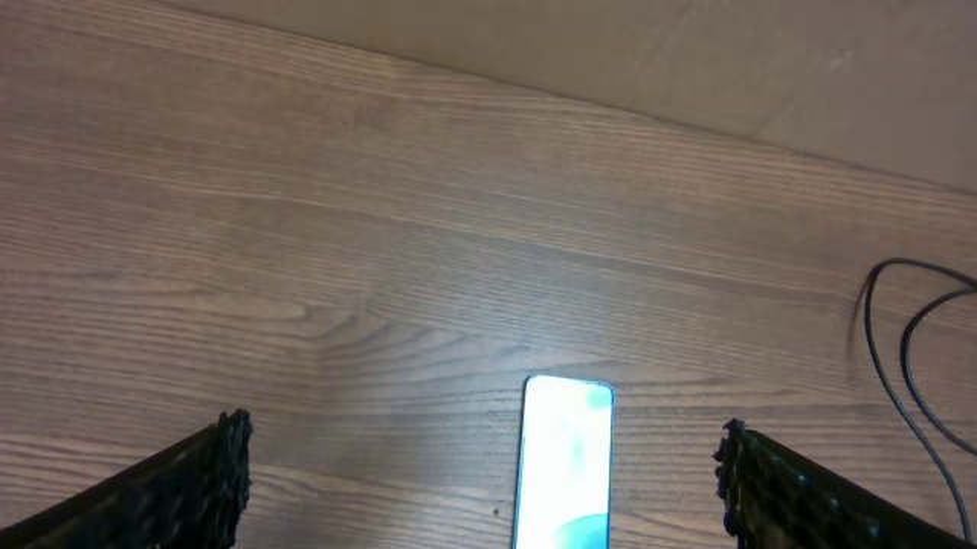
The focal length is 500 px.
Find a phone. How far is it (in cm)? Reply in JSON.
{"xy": [568, 404], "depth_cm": 40.5}
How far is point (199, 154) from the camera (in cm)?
41.9
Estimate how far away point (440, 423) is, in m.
0.393
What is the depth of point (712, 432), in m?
0.428
